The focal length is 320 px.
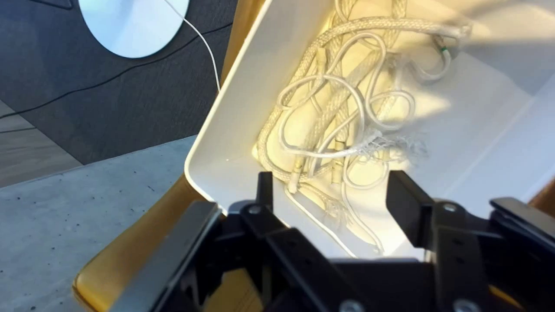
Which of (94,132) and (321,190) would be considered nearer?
(321,190)

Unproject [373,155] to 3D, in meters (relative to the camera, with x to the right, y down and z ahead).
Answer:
(0.137, -0.001, 0.446)

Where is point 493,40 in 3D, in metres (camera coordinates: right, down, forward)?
(0.254, -0.135, 0.373)

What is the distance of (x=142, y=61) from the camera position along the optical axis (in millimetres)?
1386

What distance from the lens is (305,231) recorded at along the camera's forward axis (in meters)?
0.428

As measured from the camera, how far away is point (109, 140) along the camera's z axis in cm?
153.2

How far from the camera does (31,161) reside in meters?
1.466

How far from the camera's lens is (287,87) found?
470 mm

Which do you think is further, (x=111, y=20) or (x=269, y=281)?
(x=111, y=20)

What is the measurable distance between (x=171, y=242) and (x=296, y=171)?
38.2cm

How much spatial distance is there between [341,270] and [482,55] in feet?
1.311

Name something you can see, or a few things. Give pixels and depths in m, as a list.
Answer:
- white basket [236, 113]: 0.405 m

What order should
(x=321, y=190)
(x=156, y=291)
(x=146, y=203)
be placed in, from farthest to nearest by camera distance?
(x=146, y=203)
(x=321, y=190)
(x=156, y=291)

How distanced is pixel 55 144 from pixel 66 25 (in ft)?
1.942

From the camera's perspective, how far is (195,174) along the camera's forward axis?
396 millimetres

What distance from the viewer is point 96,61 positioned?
146.5 centimetres

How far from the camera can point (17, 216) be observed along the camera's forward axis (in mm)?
527

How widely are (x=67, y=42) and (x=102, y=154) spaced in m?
0.549
